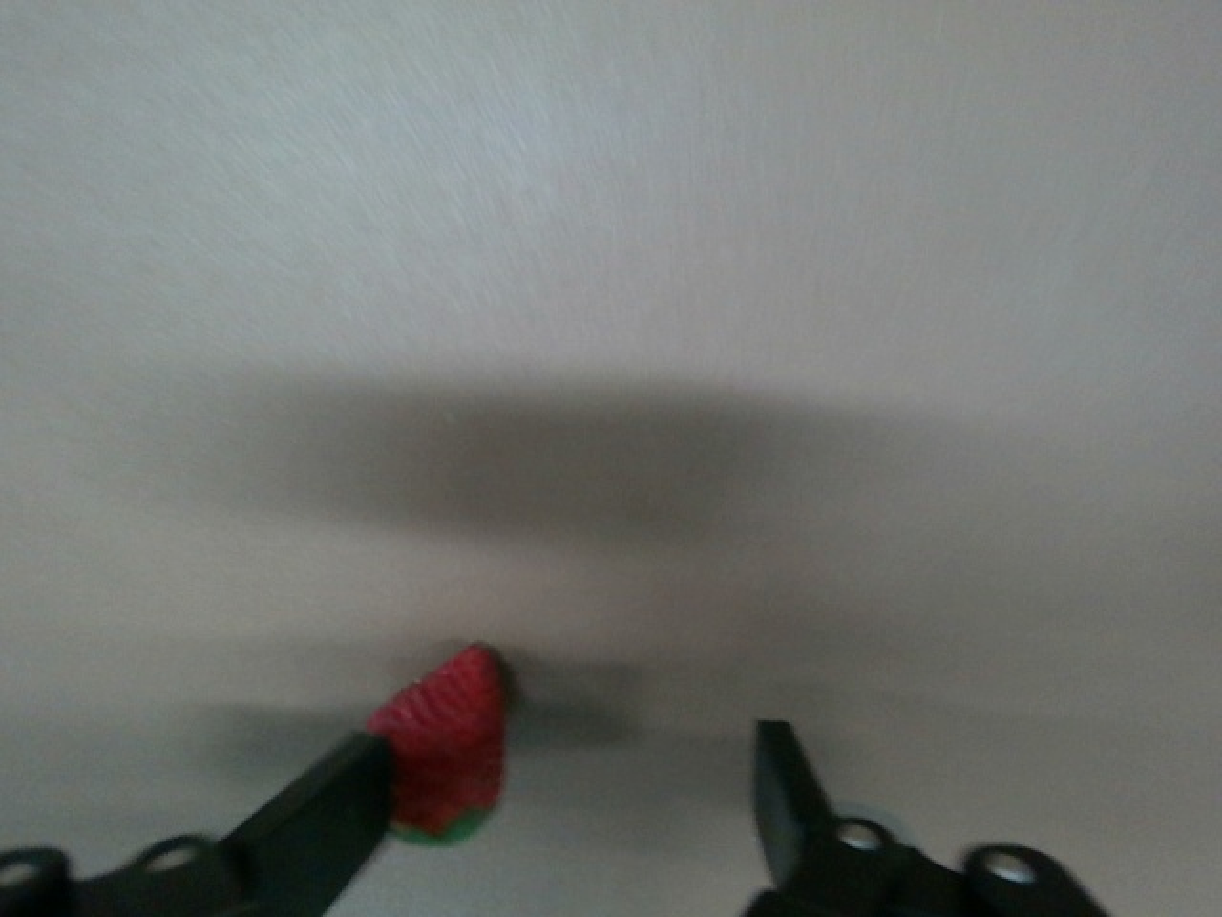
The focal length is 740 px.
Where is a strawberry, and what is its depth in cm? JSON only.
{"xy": [443, 749], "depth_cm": 14.0}
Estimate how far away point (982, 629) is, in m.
0.178
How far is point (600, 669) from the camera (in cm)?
16.9
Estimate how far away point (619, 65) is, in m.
0.141
